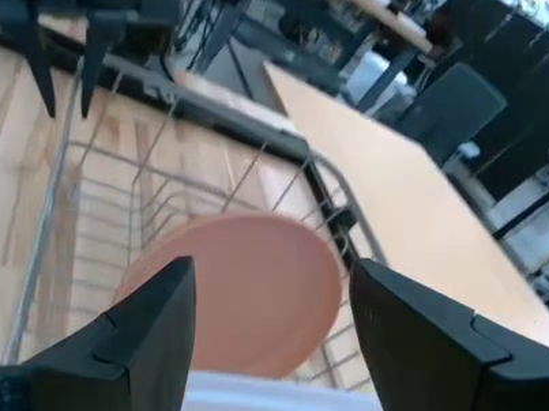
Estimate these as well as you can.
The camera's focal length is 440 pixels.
Which lies at a shorter distance from the camera: the spot at pixel (491, 343) or the spot at pixel (192, 196)?
A. the spot at pixel (192, 196) B. the spot at pixel (491, 343)
B.
So how far is the spot at pixel (373, 105) from the spot at pixel (192, 196)?
A. 906 mm B. 2941 mm C. 1632 mm
B.
Tell me if the spot at pixel (90, 155) is farther away than the spot at pixel (15, 161).
A. Yes B. No
A.
